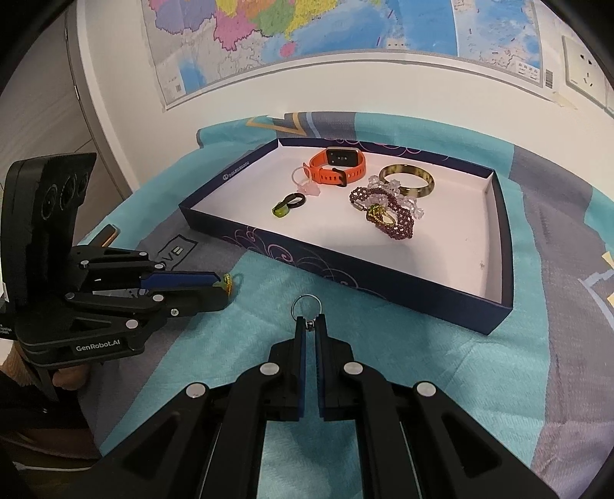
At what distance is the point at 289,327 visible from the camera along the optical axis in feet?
0.479

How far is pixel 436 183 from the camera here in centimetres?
22.3

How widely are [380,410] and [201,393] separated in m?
0.057

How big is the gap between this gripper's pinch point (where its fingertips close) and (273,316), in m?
0.034

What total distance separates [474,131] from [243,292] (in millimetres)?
369

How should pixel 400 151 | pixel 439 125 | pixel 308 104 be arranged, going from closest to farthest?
1. pixel 400 151
2. pixel 439 125
3. pixel 308 104

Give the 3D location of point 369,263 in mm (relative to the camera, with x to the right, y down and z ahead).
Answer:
(34, -1, 128)

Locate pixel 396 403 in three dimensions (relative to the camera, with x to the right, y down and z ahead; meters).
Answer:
(0.030, 0.047, 0.067)

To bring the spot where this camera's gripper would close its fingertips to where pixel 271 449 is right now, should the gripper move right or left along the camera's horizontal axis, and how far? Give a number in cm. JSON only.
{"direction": "left", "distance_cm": 2.0}

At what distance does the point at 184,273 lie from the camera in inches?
6.11

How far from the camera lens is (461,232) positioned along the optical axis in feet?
0.564

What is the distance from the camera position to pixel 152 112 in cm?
57.1

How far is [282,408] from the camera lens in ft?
0.220

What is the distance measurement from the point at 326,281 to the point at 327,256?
2.6 cm

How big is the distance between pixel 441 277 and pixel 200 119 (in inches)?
26.34

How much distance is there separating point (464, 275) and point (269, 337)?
144 mm

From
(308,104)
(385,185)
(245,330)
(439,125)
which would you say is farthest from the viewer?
(308,104)

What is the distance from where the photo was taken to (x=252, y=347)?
0.459 ft

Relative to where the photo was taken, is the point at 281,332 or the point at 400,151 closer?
the point at 281,332

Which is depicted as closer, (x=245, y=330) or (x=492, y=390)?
(x=492, y=390)

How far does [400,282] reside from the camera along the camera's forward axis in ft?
0.410

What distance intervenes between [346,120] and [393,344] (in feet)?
1.139

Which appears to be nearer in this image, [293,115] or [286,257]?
[286,257]

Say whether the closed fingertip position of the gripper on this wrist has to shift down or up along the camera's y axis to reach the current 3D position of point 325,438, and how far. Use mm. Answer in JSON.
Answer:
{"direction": "down", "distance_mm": 52}

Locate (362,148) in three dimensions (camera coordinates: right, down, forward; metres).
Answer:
(0.067, -0.145, 0.262)

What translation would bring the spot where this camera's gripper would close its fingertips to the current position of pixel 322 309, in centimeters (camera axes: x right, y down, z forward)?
(0.8, -0.8, 2.2)

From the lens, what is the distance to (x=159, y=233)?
0.253 metres
